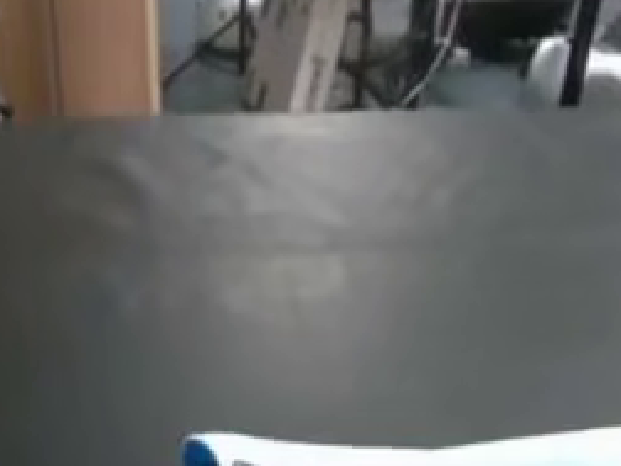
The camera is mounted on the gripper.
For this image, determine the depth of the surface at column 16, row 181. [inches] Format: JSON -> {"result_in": 17.4}
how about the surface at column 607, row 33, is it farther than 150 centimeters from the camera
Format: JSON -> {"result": true}
